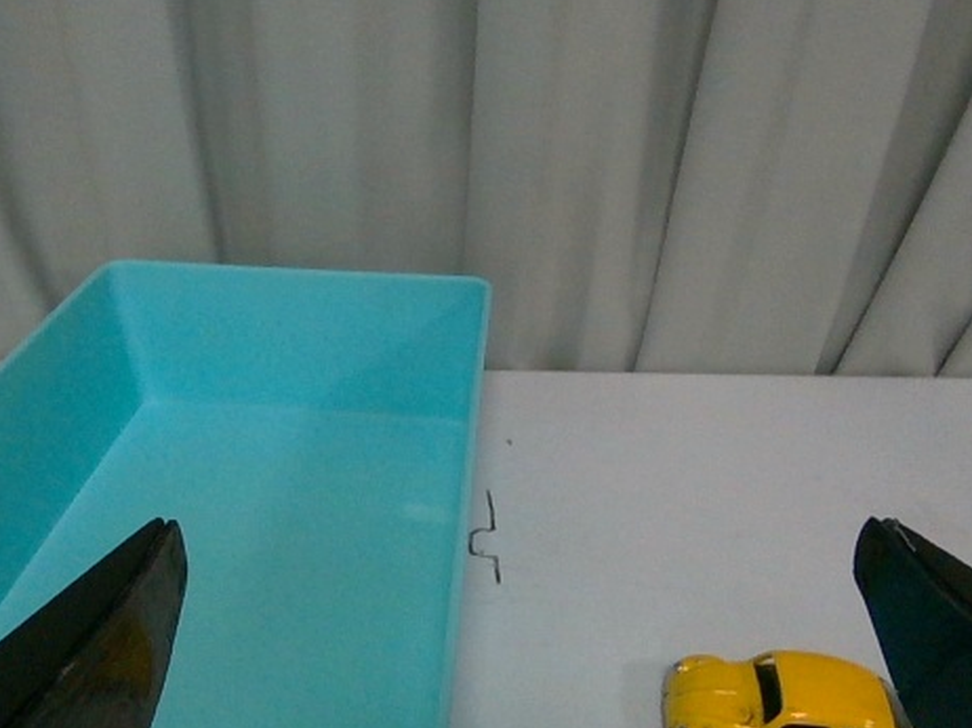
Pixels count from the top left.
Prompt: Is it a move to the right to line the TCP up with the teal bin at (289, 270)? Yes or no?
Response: no

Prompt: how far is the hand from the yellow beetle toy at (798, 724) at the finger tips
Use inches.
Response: 11.3

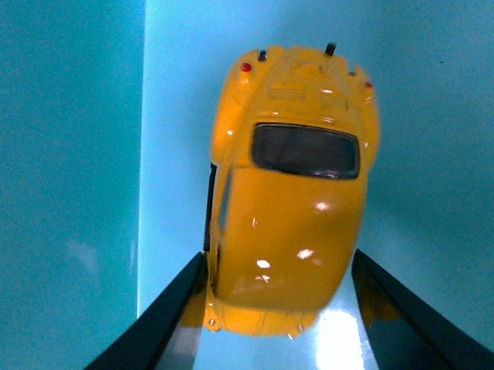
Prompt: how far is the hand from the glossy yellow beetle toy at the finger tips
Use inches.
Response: 1.2

